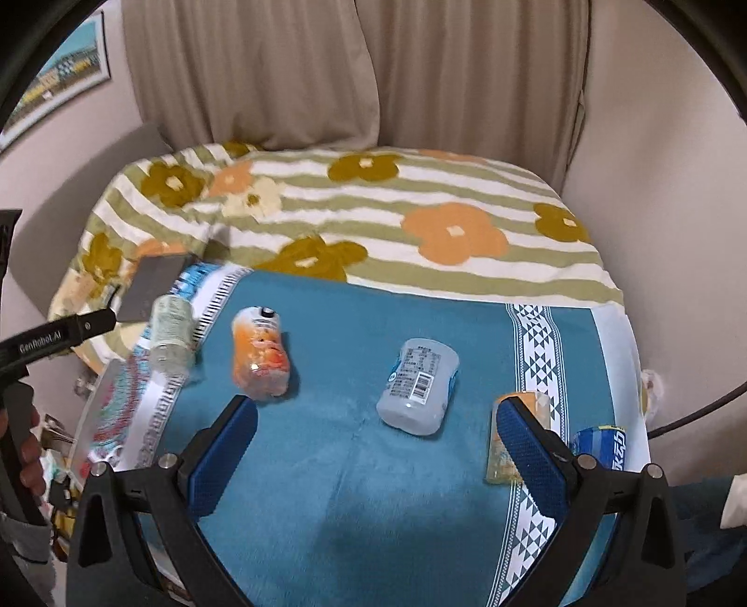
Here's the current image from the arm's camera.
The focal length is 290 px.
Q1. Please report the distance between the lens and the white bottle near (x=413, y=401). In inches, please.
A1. around 8.9 inches

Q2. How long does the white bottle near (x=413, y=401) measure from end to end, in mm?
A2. around 87 millimetres

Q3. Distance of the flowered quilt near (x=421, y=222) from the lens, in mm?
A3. around 761 millimetres

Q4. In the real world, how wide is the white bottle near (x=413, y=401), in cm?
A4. around 5.7 centimetres

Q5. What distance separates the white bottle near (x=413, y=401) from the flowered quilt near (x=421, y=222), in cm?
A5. around 63.9 centimetres

